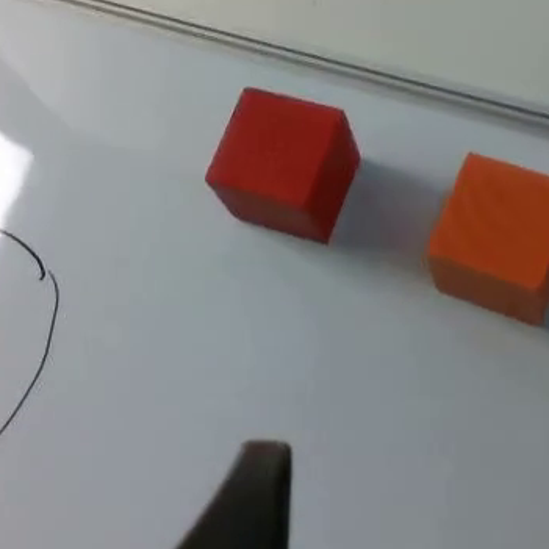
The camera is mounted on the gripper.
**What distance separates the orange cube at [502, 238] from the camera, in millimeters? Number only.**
380

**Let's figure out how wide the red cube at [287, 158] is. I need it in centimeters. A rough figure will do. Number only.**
6

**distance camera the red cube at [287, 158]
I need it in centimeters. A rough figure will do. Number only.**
41

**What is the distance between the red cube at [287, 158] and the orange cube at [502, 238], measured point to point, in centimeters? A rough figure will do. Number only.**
10

